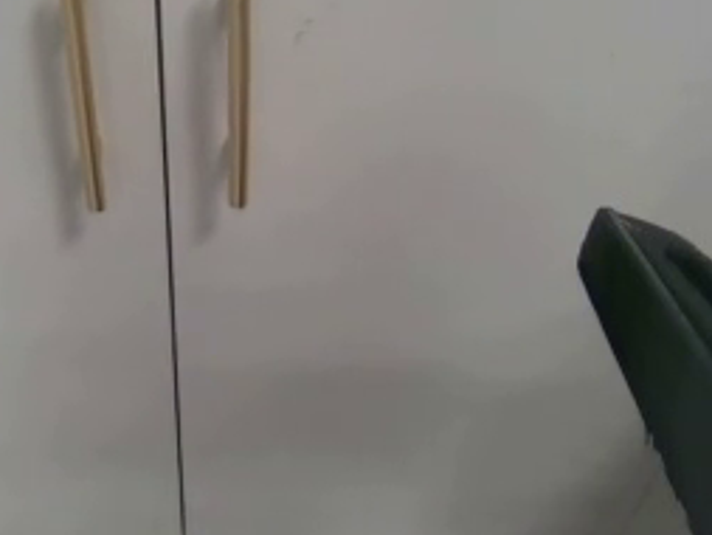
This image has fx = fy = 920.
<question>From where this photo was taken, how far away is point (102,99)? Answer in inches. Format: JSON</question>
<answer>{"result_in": 19.9}</answer>
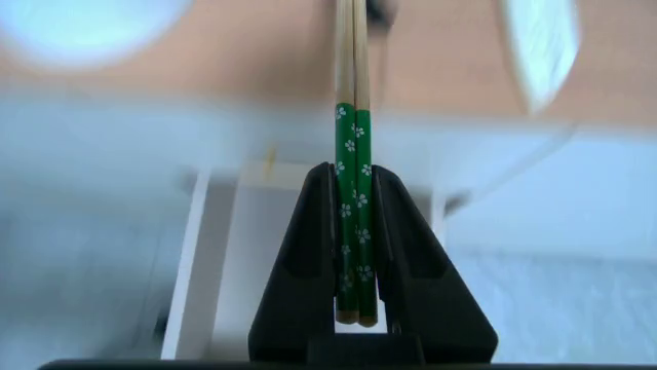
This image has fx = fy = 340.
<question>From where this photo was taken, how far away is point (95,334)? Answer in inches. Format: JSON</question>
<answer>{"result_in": 37.1}</answer>
